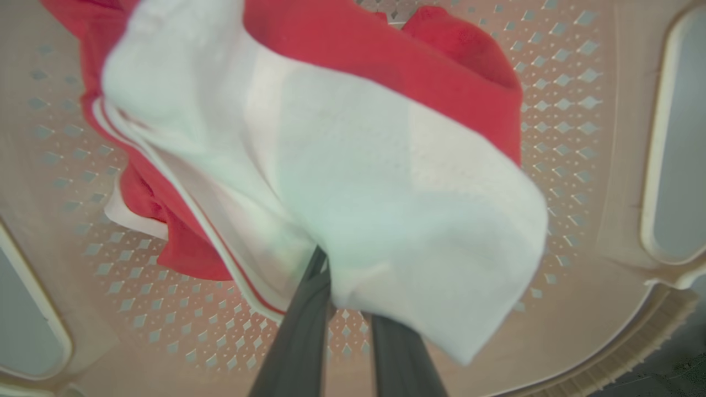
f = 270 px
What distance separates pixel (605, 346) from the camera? 11.8 cm
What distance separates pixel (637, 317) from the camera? 11.6 cm
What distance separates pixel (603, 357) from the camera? 11.7 cm
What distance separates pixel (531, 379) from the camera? 12.0 cm
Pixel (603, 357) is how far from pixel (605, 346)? 0.5 cm
